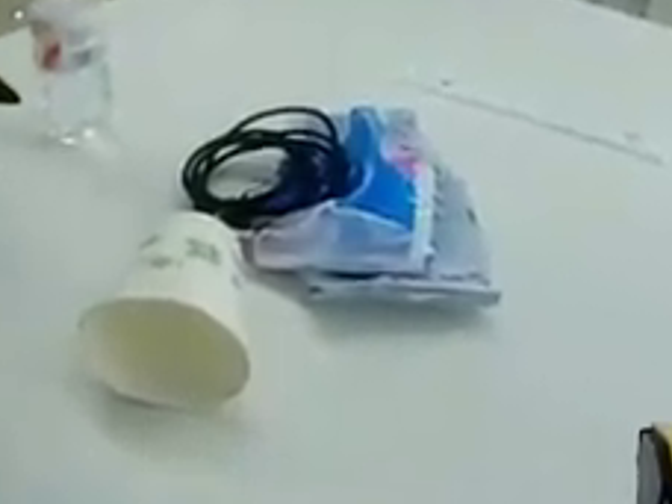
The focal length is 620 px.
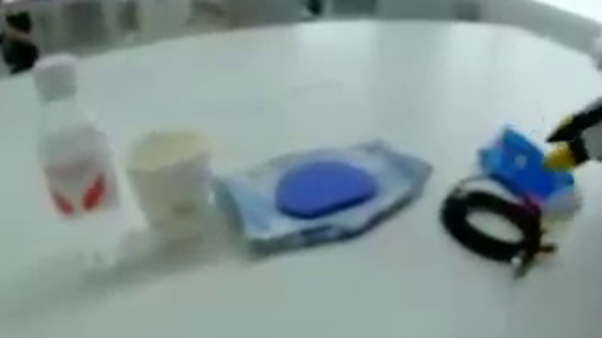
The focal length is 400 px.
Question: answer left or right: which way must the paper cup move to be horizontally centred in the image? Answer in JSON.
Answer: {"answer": "right"}

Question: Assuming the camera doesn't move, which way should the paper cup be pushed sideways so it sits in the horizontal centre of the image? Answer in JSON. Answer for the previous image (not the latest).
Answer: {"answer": "right"}

